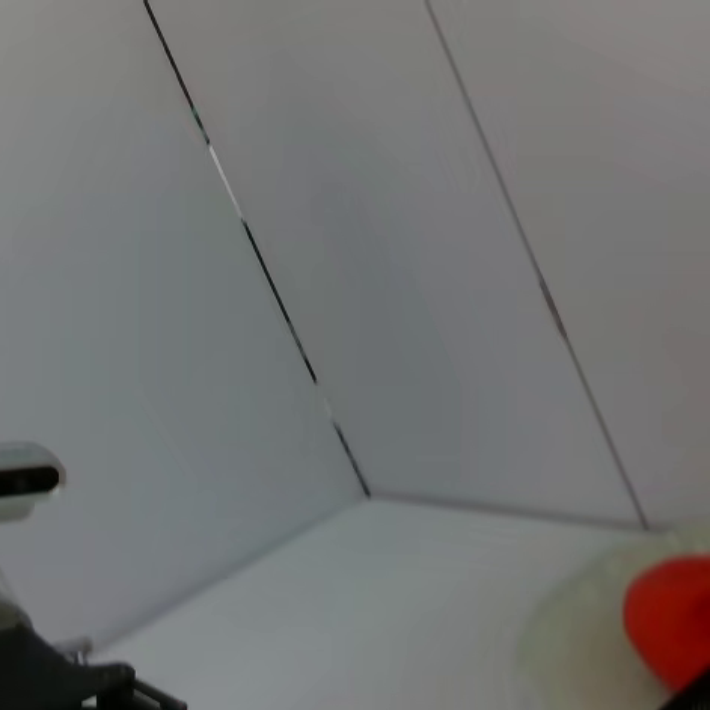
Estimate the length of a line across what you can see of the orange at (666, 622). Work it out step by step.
Actual size ≈ 6.4 cm
Edges: (666, 560), (666, 685)
Size in the image = 685 - 560 = 125 px
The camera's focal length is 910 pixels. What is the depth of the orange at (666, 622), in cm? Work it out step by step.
Depth = focal length × actual size / size in the image = 910 × 6.4 / 125 = 46.6 cm
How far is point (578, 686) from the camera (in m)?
0.529
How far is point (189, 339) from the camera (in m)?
1.001
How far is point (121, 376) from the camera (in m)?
0.972
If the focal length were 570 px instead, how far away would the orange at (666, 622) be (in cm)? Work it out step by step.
Depth = focal length × actual size / size in the image = 570 × 6.4 / 125 = 29.2 cm
